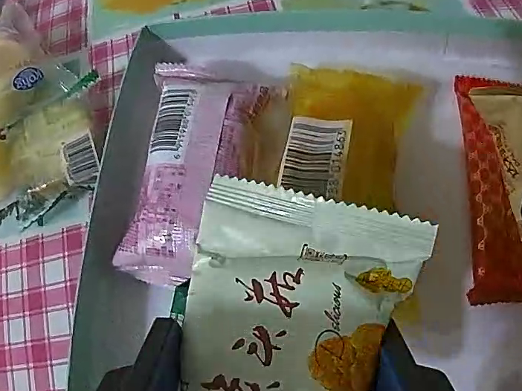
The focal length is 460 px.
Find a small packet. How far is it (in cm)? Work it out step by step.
Location: (299, 284)
Endpoints: (184, 328), (375, 371)
Size in the image = √((375 - 184)² + (371 - 328)²) = 196 px
Actual size ≈ 4.6 cm
Distance from the camera = focal length · actual size / size in the image = 460 · 4.6 / 196 = 10.8 cm
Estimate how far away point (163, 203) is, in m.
0.18
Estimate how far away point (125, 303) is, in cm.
19.4
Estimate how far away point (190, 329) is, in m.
0.11
